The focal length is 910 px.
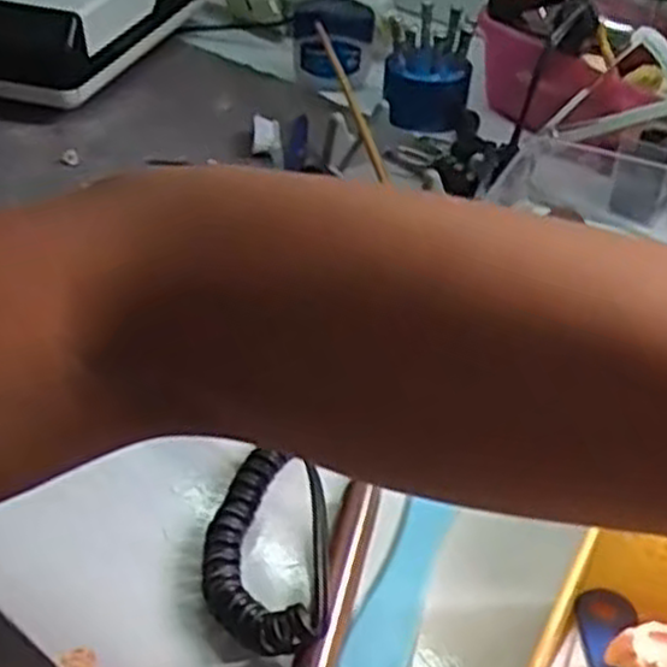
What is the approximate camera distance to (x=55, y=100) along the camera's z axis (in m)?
0.601

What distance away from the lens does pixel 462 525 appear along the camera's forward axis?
356mm

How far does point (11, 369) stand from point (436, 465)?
10.1cm

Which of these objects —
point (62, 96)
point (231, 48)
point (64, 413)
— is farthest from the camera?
point (231, 48)

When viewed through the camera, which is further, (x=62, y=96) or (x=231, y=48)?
(x=231, y=48)

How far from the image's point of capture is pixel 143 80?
690 millimetres

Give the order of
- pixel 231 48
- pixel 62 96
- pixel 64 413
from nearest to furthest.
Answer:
pixel 64 413
pixel 62 96
pixel 231 48

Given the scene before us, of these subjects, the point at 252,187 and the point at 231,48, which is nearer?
the point at 252,187

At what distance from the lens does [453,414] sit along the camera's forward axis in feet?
0.664

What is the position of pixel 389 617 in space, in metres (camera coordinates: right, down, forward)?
(0.020, 0.102, 0.316)

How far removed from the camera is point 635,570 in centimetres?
31.1

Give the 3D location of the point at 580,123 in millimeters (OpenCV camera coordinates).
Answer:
(150, -126, 563)

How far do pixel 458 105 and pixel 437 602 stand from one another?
1.359ft

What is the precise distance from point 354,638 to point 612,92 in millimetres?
394

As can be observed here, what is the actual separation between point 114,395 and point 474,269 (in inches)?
3.62

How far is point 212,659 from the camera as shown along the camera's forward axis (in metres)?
0.308

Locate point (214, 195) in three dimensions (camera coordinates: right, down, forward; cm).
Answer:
(-2.9, -3.3, 22.3)

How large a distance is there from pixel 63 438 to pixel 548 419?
121 mm

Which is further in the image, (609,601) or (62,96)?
(62,96)

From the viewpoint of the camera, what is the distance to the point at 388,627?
313mm

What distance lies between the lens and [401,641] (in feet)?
1.018

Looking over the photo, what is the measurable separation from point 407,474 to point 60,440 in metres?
0.088

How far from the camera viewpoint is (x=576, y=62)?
23.16 inches
